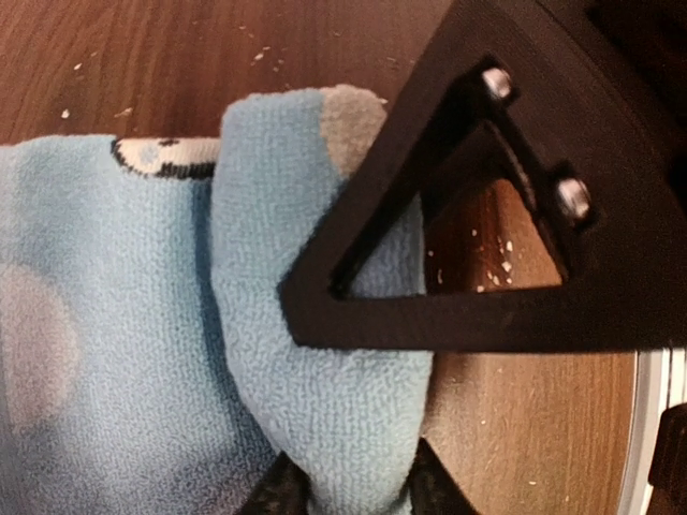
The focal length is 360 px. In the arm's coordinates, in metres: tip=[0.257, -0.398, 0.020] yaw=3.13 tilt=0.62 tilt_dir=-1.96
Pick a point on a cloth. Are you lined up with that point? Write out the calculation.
Cloth: pixel (158, 381)
Spot straight below the gripper: (357, 455)
Gap right in the image ~ -0.056 m
Gap up in the image ~ 0.020 m
Image right, in the arm's axes = (cos(yaw), sin(yaw)) = (cos(3.13), sin(3.13)) = (-1.000, 0.012)
Image up, in the arm's axes = (-sin(yaw), cos(yaw)) = (-0.012, -1.000)
Move = gap right * image right + gap up * image up = -0.056 * (-1.000, 0.012) + 0.020 * (-0.012, -1.000) = (0.056, -0.021) m
Goal = tip + move = (0.257, -0.398) + (0.056, -0.021) = (0.313, -0.419) m
Length of the move = sqrt(0.056**2 + (-0.021)**2) = 0.060 m
Lined up (within 0.02 m)? 0.060 >= 0.02, so no
